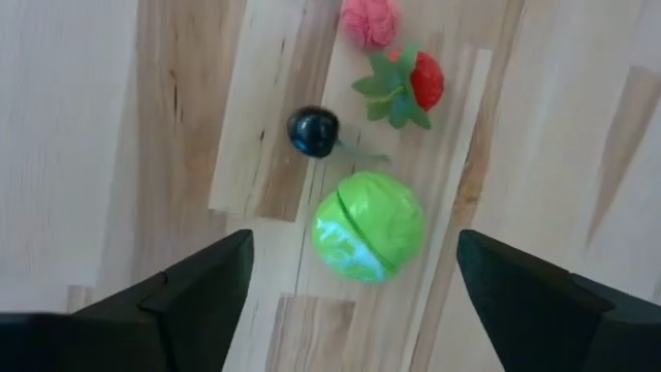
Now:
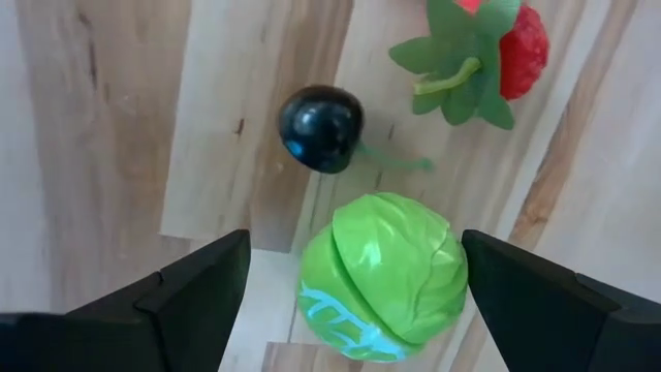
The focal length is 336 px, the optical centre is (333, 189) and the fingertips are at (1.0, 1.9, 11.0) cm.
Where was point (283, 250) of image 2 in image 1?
[291, 219]
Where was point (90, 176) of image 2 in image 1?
[166, 169]
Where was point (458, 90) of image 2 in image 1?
[394, 104]
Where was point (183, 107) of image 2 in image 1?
[226, 123]
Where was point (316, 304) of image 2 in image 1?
[326, 231]
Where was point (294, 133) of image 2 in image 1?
[297, 134]
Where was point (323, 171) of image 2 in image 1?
[316, 156]
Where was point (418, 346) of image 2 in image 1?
[393, 269]
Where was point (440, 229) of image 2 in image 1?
[404, 188]
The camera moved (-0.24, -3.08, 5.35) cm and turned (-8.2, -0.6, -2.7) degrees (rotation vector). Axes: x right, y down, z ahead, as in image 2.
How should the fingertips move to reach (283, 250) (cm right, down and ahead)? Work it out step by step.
In image 1: (291, 219)
Lens distortion: small
Corrected for the turn = (291, 219) rotated by (8.2, 0.6, 2.7) degrees = (294, 169)
Parallax in y = 169 - 250 = -81 px
Pixels from centre = 169 - 189 = -20 px
Depth = (focal length * move down - pixels from centre * move ahead) / parallax = (336 * (-3.08) - (-20) * 5.35) / (-81) = (-1034.88 - (-107)) / (-81) = -927.88 / (-81) = 11.5 cm
Right of the camera = (x - centre x) * depth / focal length = (283 - 333) * 11.5 / 336 = -1.7 cm
Down from the camera = (y - centre y) * depth / focal length = (250 - 189) * 11.5 / 336 = 2.1 cm
Offset = (right, down, depth) - fingertips = (-1.7, 2.1, 11.5) - (1.0, 1.9, 11.0) = (-2.7, 0.2, 0.5) cm
Between the fingers? maybe
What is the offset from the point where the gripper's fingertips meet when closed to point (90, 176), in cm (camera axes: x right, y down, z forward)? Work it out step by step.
In image 1: (166, 169)
Lens distortion: small
Corrected for the turn = (166, 169) rotated by (8.2, 0.6, 2.7) degrees = (169, 112)
Parallax in x = 169 - 90 = 79 px
Pixels from centre = 169 - 333 = -164 px
Depth = (focal length * move right - pixels from centre * move ahead) / parallax = (336 * (-0.24) - (-164) * 5.35) / 79 = (-80.64 - (-877.4)) / 79 = 796.76 / 79 = 10.1 cm
Right of the camera = (x - centre x) * depth / focal length = (90 - 333) * 10.1 / 336 = -7.3 cm
Down from the camera = (y - centre y) * depth / focal length = (176 - 189) * 10.1 / 336 = -0.4 cm
Offset = (right, down, depth) - fingertips = (-7.3, -0.4, 10.1) - (1.0, 1.9, 11.0) = (-8.3, -2.3, -0.9) cm
Between the fingers? no
